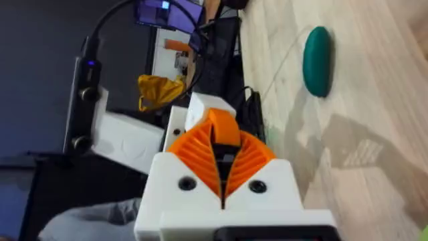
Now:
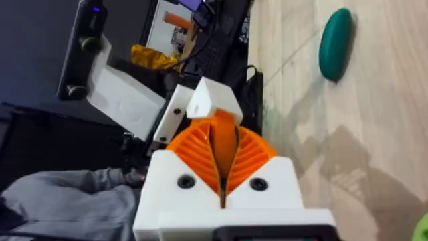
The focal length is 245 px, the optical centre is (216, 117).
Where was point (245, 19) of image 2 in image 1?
[237, 40]
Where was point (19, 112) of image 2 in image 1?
[42, 158]
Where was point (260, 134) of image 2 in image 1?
hidden
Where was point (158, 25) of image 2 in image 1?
[160, 53]
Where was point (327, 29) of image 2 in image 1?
[307, 49]
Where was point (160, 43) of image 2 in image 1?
[165, 70]
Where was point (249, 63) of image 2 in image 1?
[245, 84]
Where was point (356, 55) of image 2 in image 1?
[339, 70]
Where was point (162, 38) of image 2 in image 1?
[165, 64]
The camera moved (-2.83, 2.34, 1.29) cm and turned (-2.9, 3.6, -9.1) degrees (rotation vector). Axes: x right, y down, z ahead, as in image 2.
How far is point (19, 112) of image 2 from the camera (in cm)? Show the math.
Same point in image 1: (42, 158)
Lens distortion: small
Without the rotation = (42, 158) rotated by (2.9, -3.6, 9.1) degrees = (15, 117)
Shift in y = 117 − 112 = 5 px, too small to triangulate
Depth ≈ 128.9 cm
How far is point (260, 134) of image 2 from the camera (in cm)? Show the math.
Same point in image 1: hidden, so can't triangulate
Depth ≈ 44.1 cm
